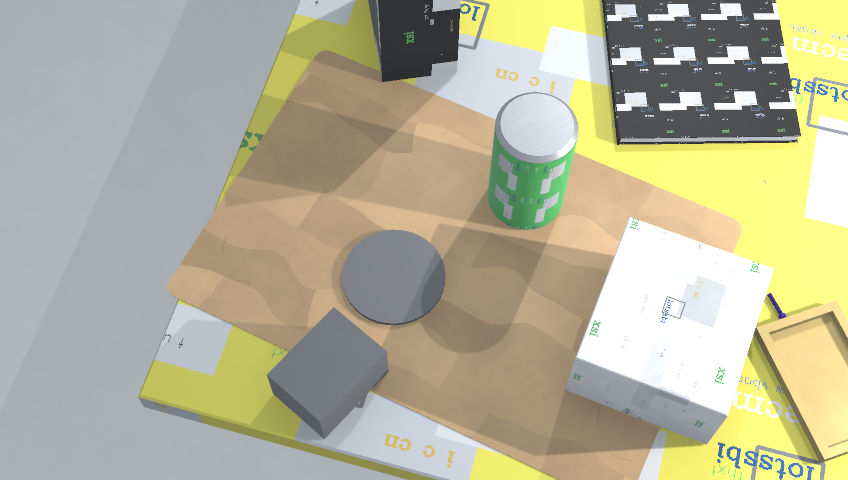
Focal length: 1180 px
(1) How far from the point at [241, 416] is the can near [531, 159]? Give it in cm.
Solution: Roughly 31.0 centimeters in a straight line.
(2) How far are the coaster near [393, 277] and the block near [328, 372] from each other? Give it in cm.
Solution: ~11.9 centimeters
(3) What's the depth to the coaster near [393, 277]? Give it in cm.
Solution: I'd estimate 99.7 centimeters.
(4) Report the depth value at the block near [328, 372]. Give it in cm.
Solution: 91.5 centimeters, roughly.
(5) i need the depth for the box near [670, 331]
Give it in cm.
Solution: 90.1 centimeters, roughly.
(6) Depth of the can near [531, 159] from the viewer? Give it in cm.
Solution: Around 91.6 centimeters.
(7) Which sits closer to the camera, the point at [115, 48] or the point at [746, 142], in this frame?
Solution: Closer: the point at [746, 142]
